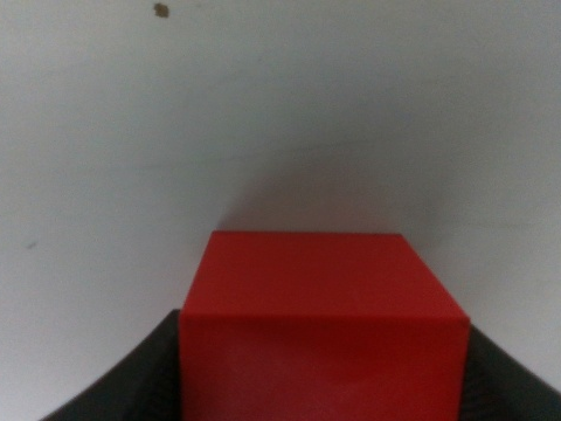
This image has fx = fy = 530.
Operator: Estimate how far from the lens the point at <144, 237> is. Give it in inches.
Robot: About 6.0 in.
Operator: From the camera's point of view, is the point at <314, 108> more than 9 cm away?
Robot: yes
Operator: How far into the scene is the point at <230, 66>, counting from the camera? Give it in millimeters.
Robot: Around 140 mm.
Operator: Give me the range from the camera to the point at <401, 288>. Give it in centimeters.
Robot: 11.1 cm.
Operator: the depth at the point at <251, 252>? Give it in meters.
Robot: I'd estimate 0.130 m.
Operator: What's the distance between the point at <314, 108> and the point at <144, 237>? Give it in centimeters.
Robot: Approximately 6.1 cm.
